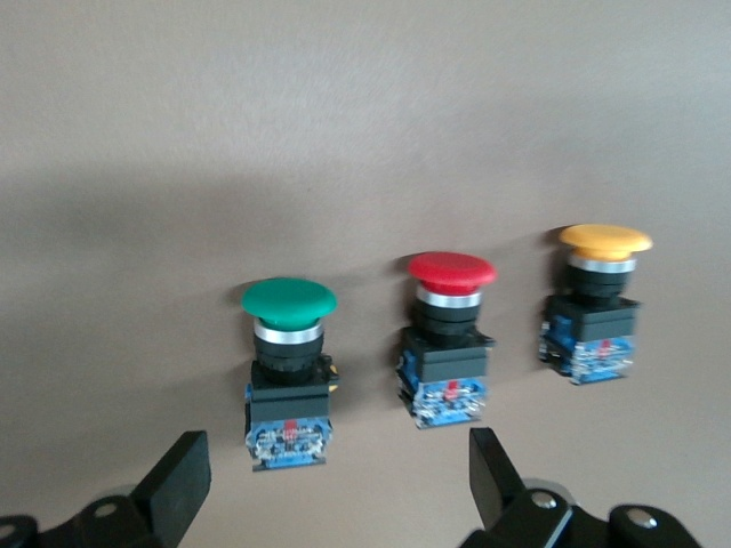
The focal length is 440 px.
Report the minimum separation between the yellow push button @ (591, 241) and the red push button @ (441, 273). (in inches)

1.9 inches.

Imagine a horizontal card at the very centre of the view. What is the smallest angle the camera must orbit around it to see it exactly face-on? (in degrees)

21°.

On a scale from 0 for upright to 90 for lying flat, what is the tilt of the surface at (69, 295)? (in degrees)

90°.

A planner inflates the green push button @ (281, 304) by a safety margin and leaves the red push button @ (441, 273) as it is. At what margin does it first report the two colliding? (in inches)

1.4 inches.

